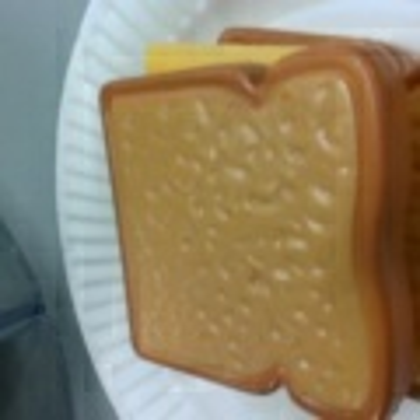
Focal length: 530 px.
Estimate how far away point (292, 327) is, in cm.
12.3
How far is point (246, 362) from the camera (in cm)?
13.4
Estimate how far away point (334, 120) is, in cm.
10.6
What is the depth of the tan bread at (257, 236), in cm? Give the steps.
True size ≈ 7.4 cm
Opposite edges: (253, 77), (262, 388)
Size in pixels = √((262 - 253)² + (388 - 77)²) = 311 px
Depth = focal length × true size / size in pixels = 530 × 7.4 / 311 = 12.6 cm
